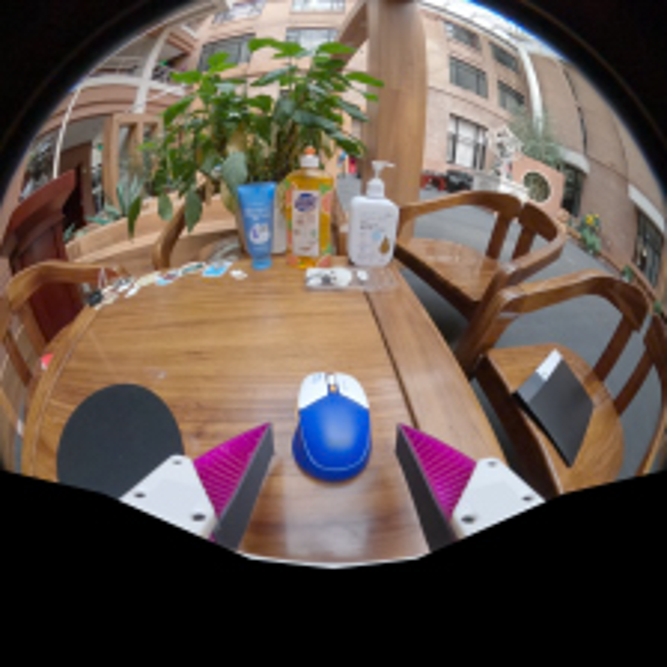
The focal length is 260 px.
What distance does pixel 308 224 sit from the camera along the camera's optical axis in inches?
16.07

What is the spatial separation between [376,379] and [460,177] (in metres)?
7.177

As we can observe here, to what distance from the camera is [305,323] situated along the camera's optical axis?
0.340m

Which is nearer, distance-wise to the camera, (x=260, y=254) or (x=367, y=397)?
(x=367, y=397)

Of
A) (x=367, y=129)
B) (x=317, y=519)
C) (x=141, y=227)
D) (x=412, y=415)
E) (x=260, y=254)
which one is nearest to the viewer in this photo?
(x=317, y=519)

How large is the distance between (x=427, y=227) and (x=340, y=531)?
10.099 ft

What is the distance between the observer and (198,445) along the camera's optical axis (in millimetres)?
197

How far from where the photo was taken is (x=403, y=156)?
1197mm

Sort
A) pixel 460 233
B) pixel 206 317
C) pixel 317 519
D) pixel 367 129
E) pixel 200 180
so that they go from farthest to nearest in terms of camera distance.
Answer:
pixel 460 233 → pixel 367 129 → pixel 200 180 → pixel 206 317 → pixel 317 519

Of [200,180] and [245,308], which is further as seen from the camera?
[200,180]

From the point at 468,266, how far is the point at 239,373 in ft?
3.245

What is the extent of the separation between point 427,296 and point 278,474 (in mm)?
1556

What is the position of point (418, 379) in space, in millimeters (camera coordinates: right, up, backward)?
(91, -51, -269)

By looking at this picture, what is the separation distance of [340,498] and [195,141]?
38.68 inches

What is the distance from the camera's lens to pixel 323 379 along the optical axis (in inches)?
9.36

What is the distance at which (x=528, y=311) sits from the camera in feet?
1.676

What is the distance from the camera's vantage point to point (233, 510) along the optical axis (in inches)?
3.10

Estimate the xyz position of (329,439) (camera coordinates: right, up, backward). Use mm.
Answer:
(-4, -77, -179)

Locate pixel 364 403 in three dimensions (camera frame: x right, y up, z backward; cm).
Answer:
(2.6, -5.9, -21.2)

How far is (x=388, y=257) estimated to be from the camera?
18.21 inches

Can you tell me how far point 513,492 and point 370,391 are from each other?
7.67 inches

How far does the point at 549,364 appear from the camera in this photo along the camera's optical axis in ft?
1.602

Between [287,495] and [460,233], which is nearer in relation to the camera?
[287,495]
